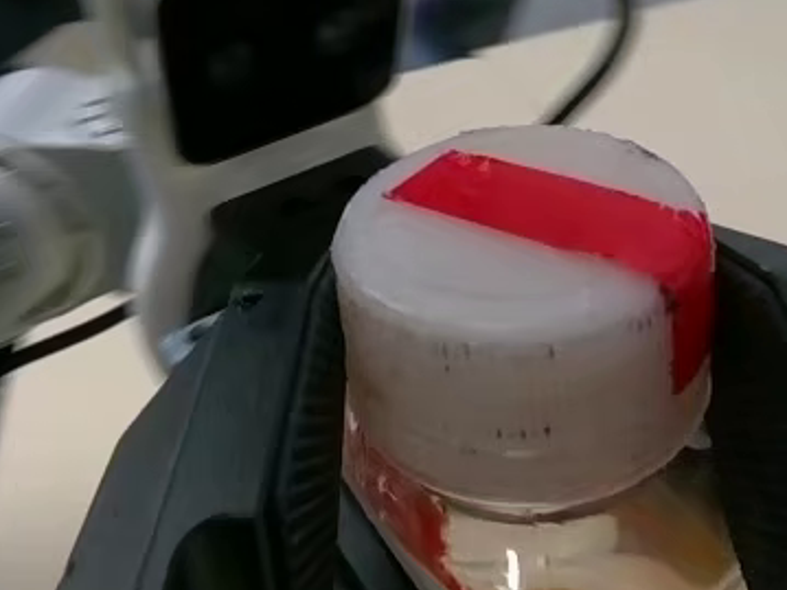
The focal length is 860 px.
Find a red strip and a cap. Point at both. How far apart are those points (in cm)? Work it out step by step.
Red strip: pixel (660, 242), depth ≈ 8.1 cm
Cap: pixel (522, 266), depth ≈ 8.1 cm
Offset in the image plane ≈ 1.3 cm
Depth offset = 8.1 − 8.1 = 0.0 cm
Total distance = √(offset in the image plane² + depth offset²) = √(1.3² + 0.0²) = 1.3 cm
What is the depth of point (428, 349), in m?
0.078
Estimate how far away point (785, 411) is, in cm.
7.1
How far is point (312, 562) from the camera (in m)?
0.067
